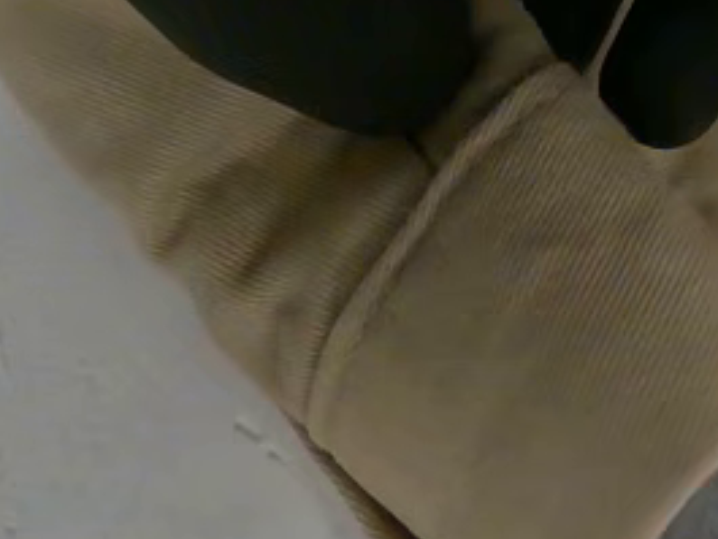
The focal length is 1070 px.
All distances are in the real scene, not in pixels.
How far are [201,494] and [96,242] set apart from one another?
1.35 inches

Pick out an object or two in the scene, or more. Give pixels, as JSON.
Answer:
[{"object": "doubled hem", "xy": [537, 348]}]

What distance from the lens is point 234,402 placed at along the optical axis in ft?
0.473

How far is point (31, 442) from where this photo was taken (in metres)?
0.138

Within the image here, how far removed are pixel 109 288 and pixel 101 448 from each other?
0.065 feet

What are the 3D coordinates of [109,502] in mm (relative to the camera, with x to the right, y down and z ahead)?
(-29, 28, 137)

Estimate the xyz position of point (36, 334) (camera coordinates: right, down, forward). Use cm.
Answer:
(-3.9, 0.8, 13.9)

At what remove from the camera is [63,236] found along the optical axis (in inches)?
5.57

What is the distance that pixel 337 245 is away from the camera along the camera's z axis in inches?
4.99

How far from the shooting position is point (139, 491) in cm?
13.8

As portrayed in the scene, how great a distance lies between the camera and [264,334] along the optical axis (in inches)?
5.24

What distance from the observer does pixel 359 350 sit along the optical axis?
129 mm

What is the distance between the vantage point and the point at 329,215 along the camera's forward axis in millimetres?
127
